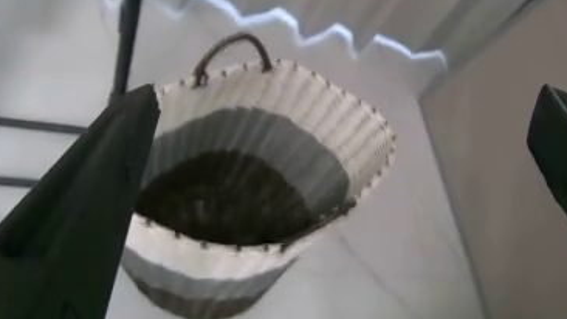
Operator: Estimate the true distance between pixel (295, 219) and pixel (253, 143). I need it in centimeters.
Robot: 19.6 cm
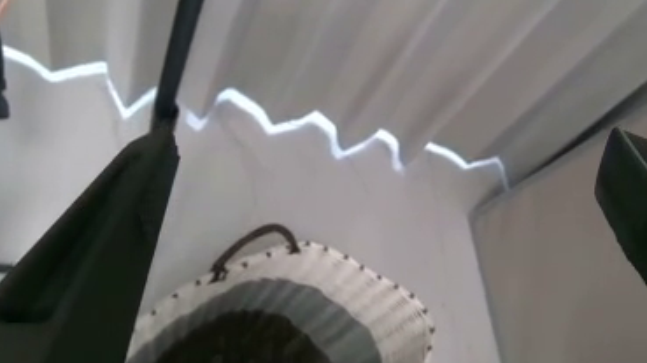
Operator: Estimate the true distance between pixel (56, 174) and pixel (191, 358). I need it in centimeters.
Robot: 50.5 cm
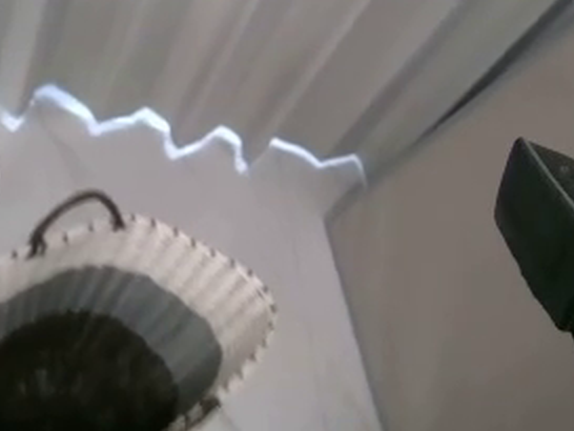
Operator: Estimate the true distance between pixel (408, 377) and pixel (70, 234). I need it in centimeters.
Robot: 86.4 cm
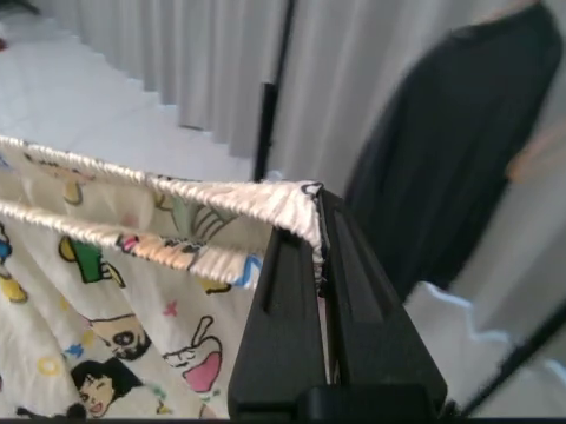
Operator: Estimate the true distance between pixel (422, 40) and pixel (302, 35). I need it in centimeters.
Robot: 48.5 cm
